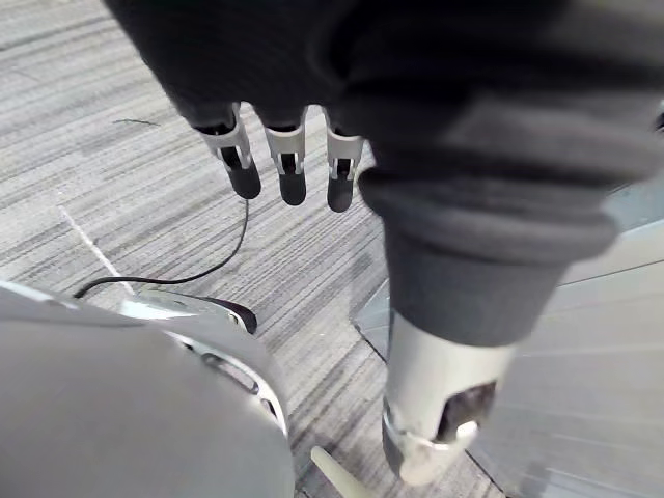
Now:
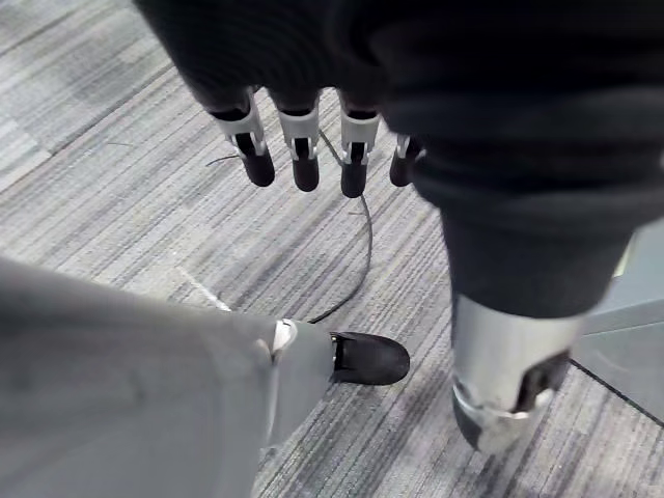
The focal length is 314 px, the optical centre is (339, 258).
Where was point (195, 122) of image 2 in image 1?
[113, 80]
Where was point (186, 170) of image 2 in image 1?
[91, 120]
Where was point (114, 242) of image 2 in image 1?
out of view
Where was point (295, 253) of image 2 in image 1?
[180, 222]
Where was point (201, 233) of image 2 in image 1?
[92, 182]
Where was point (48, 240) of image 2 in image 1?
out of view
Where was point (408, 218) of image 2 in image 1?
[288, 217]
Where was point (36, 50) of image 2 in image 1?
out of view
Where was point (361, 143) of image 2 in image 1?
moved
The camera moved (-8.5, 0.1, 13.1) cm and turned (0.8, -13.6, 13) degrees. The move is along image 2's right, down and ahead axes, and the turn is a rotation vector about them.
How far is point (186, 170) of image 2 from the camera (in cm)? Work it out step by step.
Same point in image 1: (91, 120)
Lens distortion: small
With the camera's turn undone = (91, 120) rotated by (-0.8, 13.6, -13) degrees = (176, 187)
Disparity in y = 187 - 170 = 17 px
Pixels from centre = 187 - 258 = -71 px
Depth = (focal length * move down - pixels from centre * move ahead) / disparity = (314 * 0.1 - (-71) * 13.1) / 17 = (31.4 - (-930.1)) / 17 = 961.5 / 17 = 56.6 cm
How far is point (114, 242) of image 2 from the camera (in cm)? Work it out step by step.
Same point in image 1: out of view, so can't triangulate
Estimated depth ≈ 50.7 cm
